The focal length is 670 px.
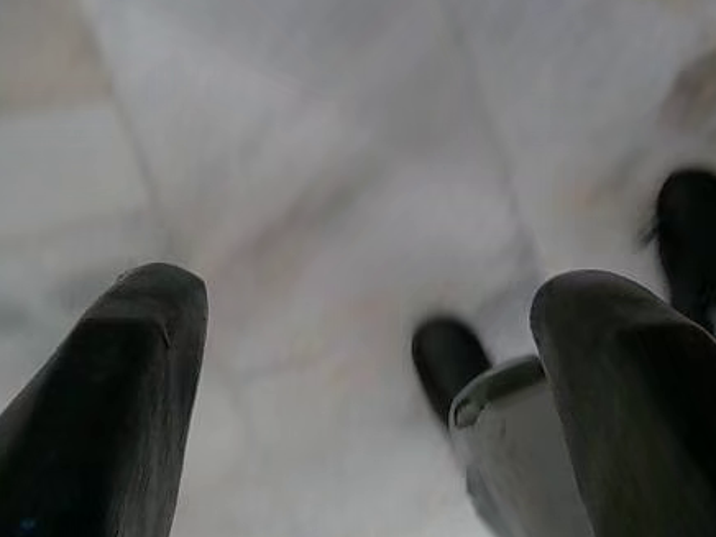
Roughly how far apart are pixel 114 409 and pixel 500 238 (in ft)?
1.983

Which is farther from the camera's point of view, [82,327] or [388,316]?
[388,316]

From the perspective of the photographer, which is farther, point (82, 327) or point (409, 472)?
point (409, 472)

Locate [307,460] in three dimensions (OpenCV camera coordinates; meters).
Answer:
(-0.049, 0.187, 0.658)

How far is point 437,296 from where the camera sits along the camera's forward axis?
647 millimetres

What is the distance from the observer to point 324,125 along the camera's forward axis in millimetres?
632

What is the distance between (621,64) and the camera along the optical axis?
2.086ft

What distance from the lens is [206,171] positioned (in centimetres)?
63.4

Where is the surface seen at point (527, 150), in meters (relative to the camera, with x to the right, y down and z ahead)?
(0.160, -0.112, 0.640)

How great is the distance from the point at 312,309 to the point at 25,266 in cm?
28.5

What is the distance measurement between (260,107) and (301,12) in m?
0.097

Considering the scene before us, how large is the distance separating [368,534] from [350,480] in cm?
5.8

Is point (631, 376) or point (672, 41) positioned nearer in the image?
point (631, 376)

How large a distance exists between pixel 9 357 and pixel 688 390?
27.48 inches

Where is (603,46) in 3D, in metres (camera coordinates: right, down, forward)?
(0.230, -0.208, 0.634)

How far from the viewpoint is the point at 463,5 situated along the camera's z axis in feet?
2.054

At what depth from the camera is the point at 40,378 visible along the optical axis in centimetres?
6.6

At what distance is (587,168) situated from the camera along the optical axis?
64.3 cm

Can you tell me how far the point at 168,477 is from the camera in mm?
78

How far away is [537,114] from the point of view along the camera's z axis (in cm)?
63.8

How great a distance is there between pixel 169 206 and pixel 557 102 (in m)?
0.381
